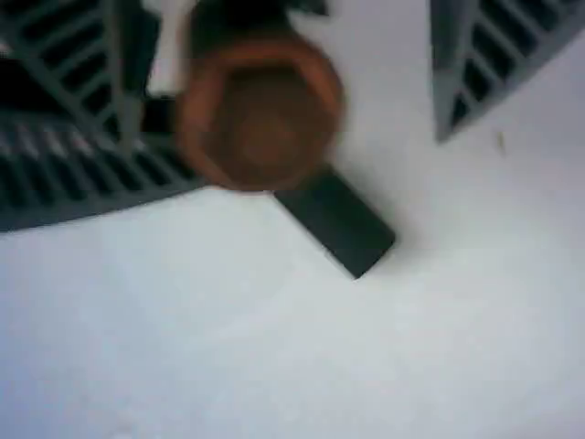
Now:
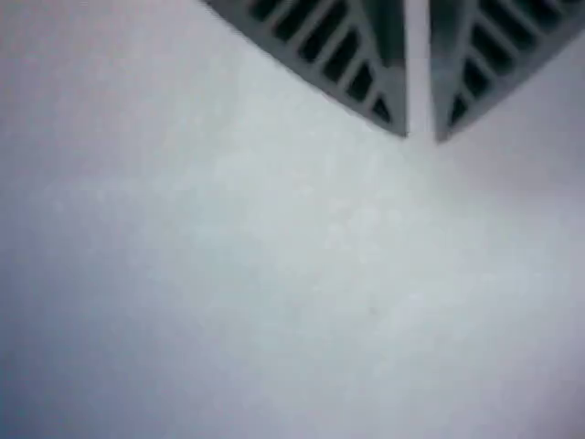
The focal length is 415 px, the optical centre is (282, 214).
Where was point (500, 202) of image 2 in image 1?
[225, 220]
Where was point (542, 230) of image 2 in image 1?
[255, 227]
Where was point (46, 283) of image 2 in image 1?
out of view
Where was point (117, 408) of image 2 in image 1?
out of view
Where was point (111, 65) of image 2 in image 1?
out of view
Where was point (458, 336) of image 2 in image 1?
[227, 309]
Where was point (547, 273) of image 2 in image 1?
[267, 250]
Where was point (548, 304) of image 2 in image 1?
[274, 268]
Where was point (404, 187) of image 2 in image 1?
[164, 234]
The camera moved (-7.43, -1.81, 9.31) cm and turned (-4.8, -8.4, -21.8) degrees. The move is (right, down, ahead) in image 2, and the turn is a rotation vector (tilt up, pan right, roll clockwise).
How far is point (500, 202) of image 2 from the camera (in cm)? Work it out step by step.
Match in image 1: (225, 220)
Lens distortion: small
Without the rotation = (225, 220) rotated by (4.8, 8.4, 21.8) degrees = (293, 176)
Disparity in x = 293 - 500 = -207 px
Pixels from centre = 293 - 282 = 11 px
Depth = (focal length * move right - pixels from centre * move ahead) / disparity = (415 * (-7.43) - 11 * 9.31) / (-207) = (-3083.45 - 102.41) / (-207) = -3185.86 / (-207) = 15.4 cm
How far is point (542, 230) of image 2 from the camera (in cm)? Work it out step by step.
Match in image 1: (255, 227)
Lens distortion: small
Without the rotation = (255, 227) rotated by (4.8, 8.4, 21.8) degrees = (318, 193)
Disparity in x = 318 - 542 = -224 px
Pixels from centre = 318 - 282 = 36 px
Depth = (focal length * move right - pixels from centre * move ahead) / disparity = (415 * (-7.43) - 36 * 9.31) / (-224) = (-3083.45 - 335.16) / (-224) = -3418.61 / (-224) = 15.3 cm
